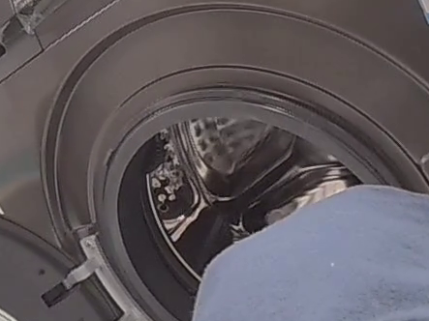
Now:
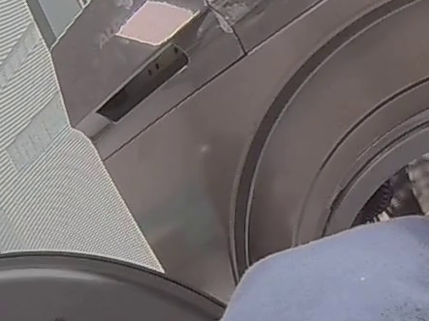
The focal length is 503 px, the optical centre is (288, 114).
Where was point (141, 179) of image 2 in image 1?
out of view
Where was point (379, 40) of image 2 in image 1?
[129, 49]
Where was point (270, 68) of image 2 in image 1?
[60, 62]
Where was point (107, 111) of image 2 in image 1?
out of view
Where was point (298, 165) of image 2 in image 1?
[85, 133]
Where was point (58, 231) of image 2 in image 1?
out of view
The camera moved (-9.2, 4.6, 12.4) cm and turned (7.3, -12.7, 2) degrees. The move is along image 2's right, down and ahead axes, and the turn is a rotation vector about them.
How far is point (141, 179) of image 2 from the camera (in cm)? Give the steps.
Same point in image 1: out of view, so can't triangulate
Depth by eye ≈ 43.2 cm
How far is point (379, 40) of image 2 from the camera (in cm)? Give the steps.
Same point in image 1: (129, 49)
Lens distortion: too large to triangulate
Depth by eye ≈ 29.2 cm
